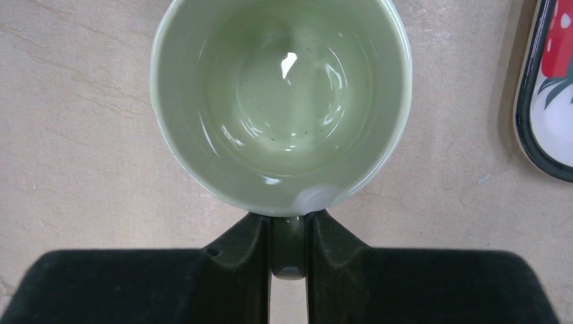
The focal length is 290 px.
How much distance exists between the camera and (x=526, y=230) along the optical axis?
0.624 ft

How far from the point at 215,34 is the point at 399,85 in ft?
0.248

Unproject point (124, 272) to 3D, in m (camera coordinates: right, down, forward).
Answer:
(-0.019, 0.012, 0.033)

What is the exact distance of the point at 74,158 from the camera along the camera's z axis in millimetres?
208

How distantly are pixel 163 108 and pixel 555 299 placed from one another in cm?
27.0

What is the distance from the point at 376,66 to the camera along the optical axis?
0.115 metres

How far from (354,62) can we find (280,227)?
0.269 feet

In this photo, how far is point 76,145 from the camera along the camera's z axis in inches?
8.08

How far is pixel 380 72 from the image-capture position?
0.113 metres

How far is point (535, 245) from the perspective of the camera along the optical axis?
192mm

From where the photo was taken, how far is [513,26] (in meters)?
0.164

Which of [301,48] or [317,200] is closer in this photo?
[317,200]

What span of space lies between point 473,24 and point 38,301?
0.689 ft

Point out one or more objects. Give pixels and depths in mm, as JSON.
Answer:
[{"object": "pale green ceramic mug", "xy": [280, 94], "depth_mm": 177}]

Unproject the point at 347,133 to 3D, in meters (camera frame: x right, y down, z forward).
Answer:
(0.027, -0.017, 0.145)

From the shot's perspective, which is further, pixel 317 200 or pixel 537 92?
pixel 537 92

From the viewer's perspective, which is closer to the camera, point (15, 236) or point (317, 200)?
point (317, 200)

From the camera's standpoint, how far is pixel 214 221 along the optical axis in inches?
8.24
